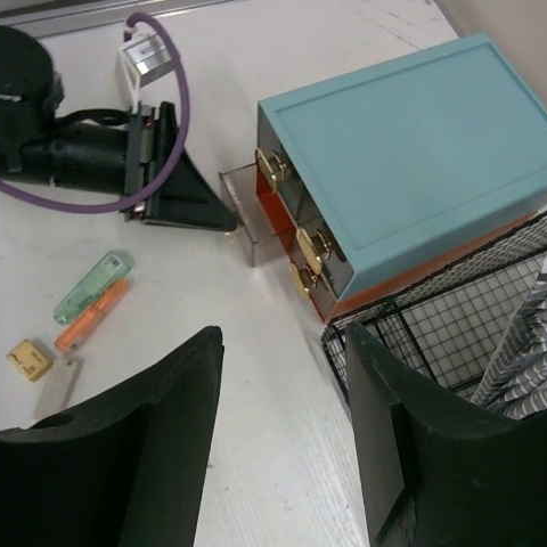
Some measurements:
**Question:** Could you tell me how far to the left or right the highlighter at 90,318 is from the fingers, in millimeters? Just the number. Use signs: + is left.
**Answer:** 184

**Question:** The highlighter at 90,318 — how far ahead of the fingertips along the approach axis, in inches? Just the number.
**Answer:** 6.0

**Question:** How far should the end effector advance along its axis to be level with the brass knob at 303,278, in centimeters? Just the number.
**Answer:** 18.2

